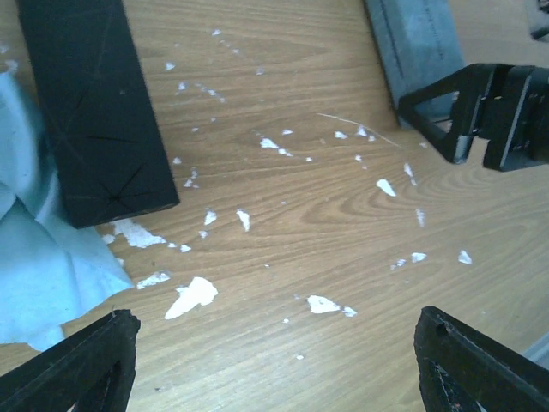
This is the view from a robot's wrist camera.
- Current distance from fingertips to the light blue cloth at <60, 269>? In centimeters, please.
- 13.8 centimetres.
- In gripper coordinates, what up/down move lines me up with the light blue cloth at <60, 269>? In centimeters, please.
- Down by 3.2 centimetres.
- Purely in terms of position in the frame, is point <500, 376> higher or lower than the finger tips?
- Lower.
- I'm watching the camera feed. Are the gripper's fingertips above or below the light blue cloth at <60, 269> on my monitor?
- Below.
